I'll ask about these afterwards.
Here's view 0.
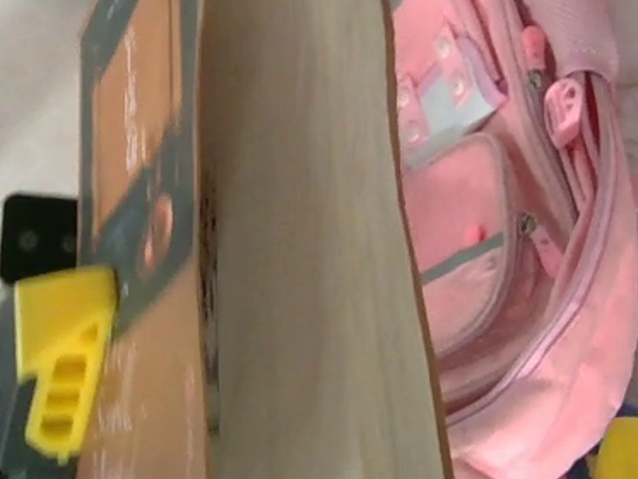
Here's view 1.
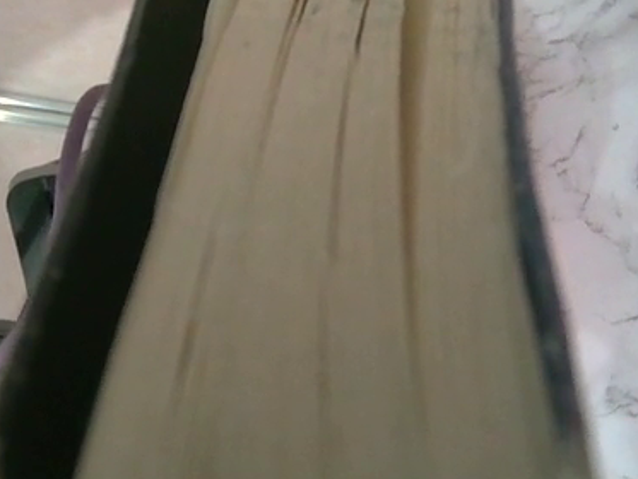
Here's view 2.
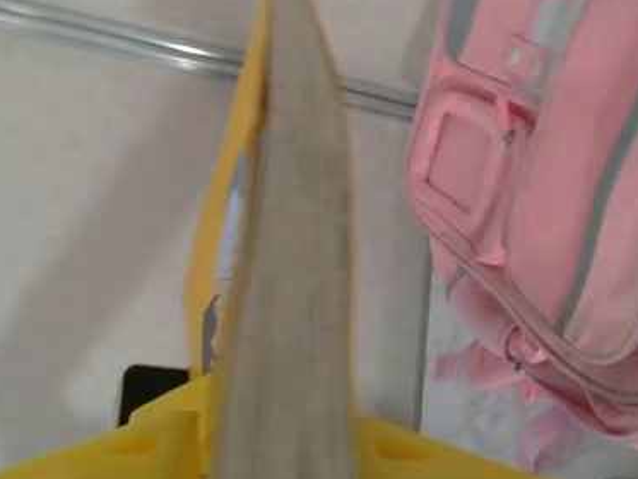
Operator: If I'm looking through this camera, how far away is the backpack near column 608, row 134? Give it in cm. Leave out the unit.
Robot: 39.9
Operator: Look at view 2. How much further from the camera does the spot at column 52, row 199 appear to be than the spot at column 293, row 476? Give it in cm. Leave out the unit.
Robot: 71.1
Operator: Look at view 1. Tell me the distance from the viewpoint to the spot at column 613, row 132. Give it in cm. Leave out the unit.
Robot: 34.6
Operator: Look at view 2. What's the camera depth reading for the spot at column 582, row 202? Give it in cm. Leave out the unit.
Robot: 41.7
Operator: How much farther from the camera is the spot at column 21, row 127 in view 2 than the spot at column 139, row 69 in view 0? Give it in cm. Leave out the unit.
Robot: 59.6
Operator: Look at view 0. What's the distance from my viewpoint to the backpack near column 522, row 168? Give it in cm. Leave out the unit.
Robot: 41.8
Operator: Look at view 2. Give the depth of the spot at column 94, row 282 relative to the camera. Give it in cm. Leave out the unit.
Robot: 77.0
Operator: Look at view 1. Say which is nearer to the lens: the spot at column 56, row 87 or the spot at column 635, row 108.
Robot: spot at column 635, row 108
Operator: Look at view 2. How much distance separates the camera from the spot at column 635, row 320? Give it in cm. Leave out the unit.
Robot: 36.7
